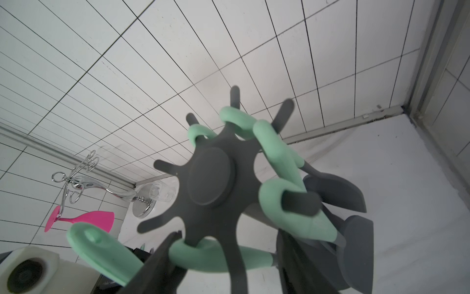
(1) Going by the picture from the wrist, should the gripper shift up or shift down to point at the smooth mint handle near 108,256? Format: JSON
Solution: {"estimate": "down"}
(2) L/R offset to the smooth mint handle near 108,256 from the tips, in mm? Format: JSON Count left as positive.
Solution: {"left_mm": 78}
